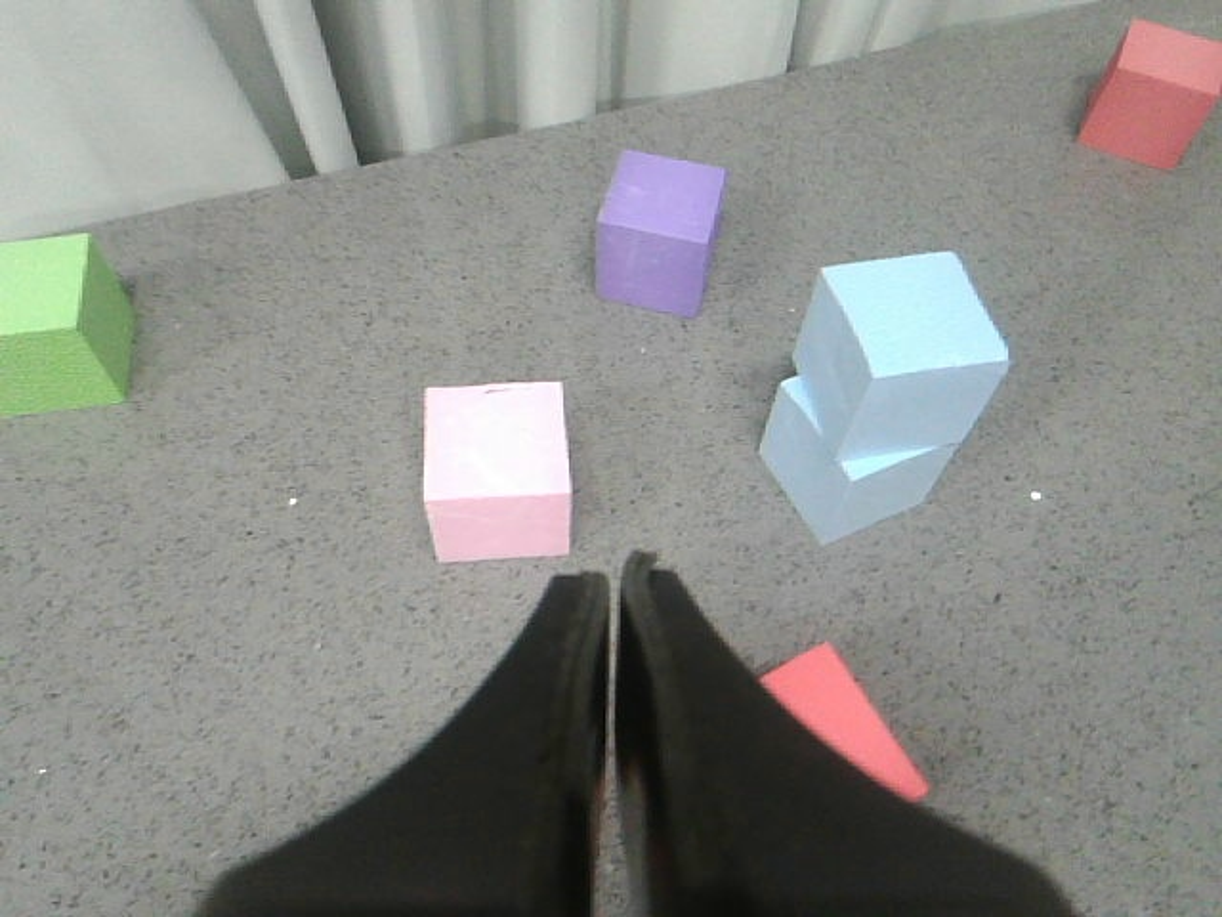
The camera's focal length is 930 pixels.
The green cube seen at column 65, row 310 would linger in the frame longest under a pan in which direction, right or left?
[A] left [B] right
[A] left
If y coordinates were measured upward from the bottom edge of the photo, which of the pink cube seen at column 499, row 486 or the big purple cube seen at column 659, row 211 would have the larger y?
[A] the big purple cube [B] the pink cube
[A] the big purple cube
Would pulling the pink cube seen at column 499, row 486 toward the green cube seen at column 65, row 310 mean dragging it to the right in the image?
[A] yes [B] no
[B] no
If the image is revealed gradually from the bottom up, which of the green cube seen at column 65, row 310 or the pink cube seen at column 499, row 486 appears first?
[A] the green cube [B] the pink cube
[B] the pink cube
